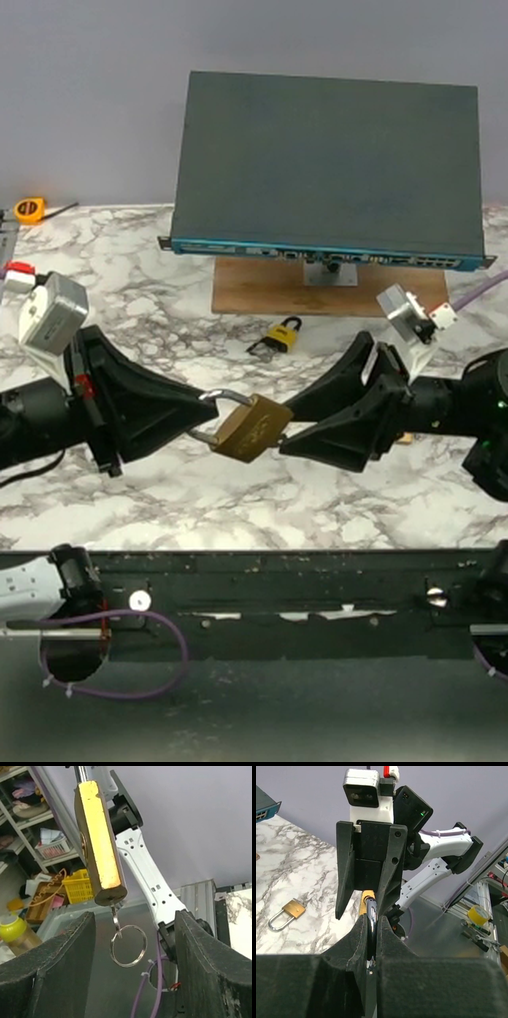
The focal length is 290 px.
In the left-right direction, the padlock at pixel (96, 841) is displaced from the claw by 0.6 inches left.
The approach-axis offset between the TCP and the padlock at pixel (96, 841) is 0.4 inches.
